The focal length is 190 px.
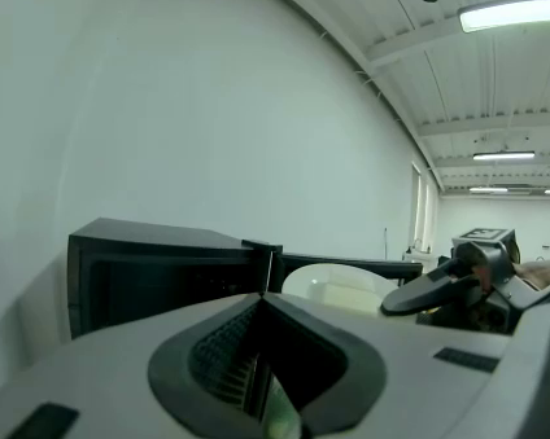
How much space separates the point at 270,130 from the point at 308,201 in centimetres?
49.9

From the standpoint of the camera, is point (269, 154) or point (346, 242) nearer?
point (269, 154)

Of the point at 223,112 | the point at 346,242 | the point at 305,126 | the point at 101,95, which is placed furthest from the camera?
the point at 346,242

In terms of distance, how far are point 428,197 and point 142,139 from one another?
4728 mm

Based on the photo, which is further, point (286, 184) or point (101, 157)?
point (286, 184)

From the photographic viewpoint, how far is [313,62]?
1.217 meters

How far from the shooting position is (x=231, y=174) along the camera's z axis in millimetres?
888

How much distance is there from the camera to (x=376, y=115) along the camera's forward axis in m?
1.918

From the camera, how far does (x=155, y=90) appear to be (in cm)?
61.8

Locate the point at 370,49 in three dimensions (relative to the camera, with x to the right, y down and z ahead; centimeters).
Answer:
(100.3, -168.9, 146.4)

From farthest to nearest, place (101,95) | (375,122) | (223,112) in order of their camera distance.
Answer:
(375,122), (223,112), (101,95)

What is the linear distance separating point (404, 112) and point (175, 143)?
287.1 cm

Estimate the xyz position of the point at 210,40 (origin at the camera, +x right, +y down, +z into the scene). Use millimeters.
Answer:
(-319, -911, 731)

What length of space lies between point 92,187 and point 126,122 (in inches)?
10.86

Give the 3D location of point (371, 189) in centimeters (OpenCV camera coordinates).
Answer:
(95.9, -28.2, 182.8)

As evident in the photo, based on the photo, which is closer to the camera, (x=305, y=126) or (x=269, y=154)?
(x=269, y=154)

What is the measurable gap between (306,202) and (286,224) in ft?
0.721

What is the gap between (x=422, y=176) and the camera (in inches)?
125.68

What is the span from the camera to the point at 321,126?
128.6 centimetres

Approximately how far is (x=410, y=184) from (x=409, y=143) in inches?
26.78

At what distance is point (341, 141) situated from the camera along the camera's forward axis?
1.458 metres

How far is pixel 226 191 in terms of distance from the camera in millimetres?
879

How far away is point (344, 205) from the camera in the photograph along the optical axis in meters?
1.515
